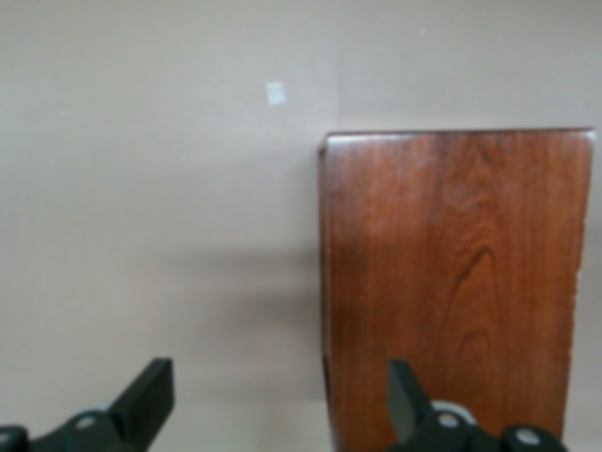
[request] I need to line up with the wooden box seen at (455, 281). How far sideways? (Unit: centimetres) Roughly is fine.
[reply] Right 16 cm
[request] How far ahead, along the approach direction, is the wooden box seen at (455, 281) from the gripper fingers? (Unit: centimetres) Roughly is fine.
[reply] 20 cm
